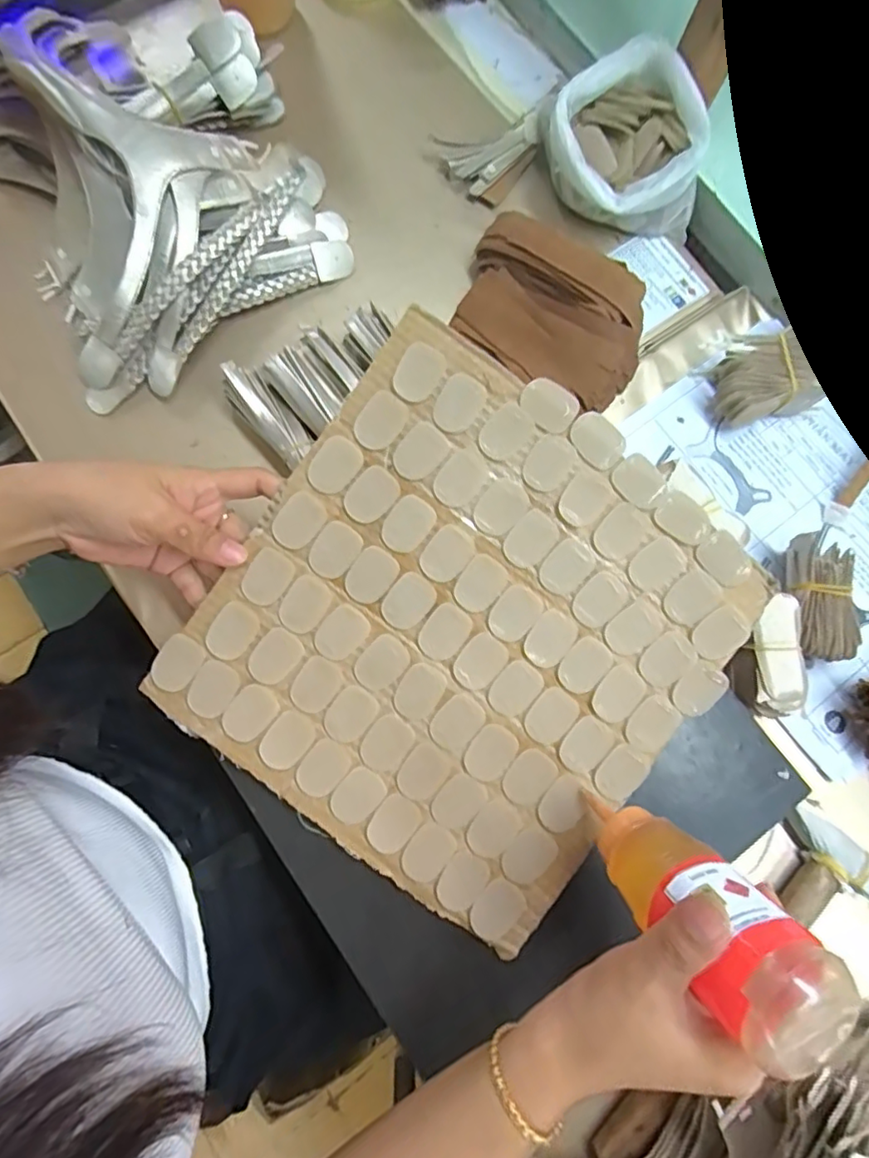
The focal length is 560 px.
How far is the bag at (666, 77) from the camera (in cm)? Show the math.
Edges: (640, 35), (640, 234)
Physical size ≈ 15.5 cm
Size in pixels = 234 - 35 = 199 px
Depth = focal length * physical size / size in pixels = 560 * 15.5 / 199 = 43.6 cm
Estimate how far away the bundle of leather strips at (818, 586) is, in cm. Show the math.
Edges: (823, 527), (835, 663)
Physical size ≈ 9.7 cm
Size in pixels = sqrt((835 - 823)^2 + (663 - 527)^2) = 137 px
Depth = focal length * physical size / size in pixels = 560 * 9.7 / 137 = 39.6 cm
